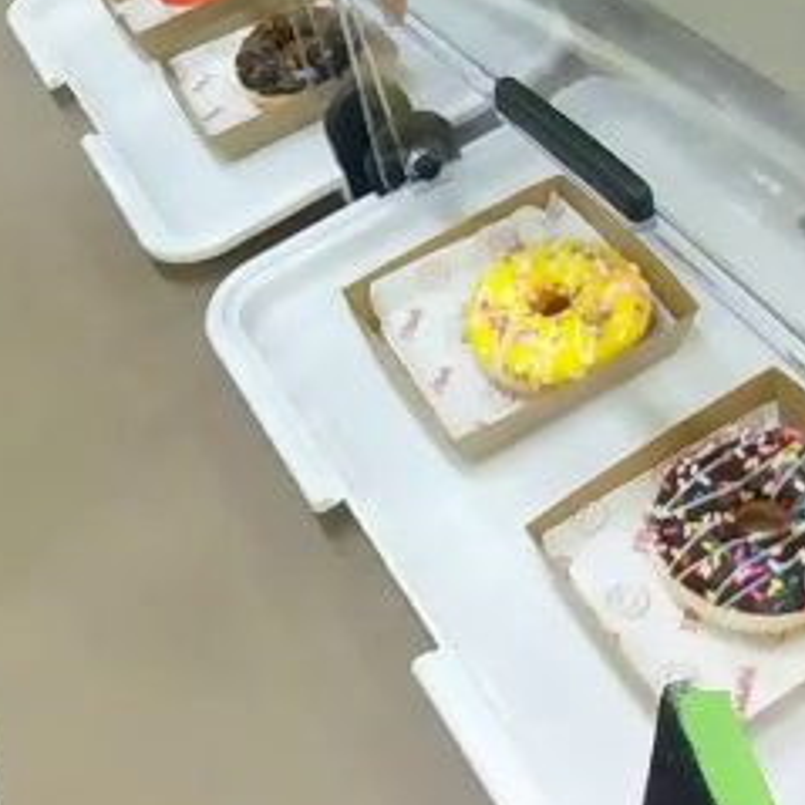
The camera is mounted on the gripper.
[request] For the chocolate donut at pixel column 759, row 513 to have a larger x coordinate than the yellow donut at pixel column 564, row 304, which way must the x-axis increase across the image: left or right?
[reply] right
[request] If the screen darkens row by row starting at the top, which of the chocolate donut at pixel column 759, row 513 or the yellow donut at pixel column 564, row 304 goes dark first?
[reply] the yellow donut
[request] If this photo were placed immediately to the left of another photo, would the yellow donut at pixel column 564, row 304 be closer to the join than to this photo's outer edge?
[reply] yes
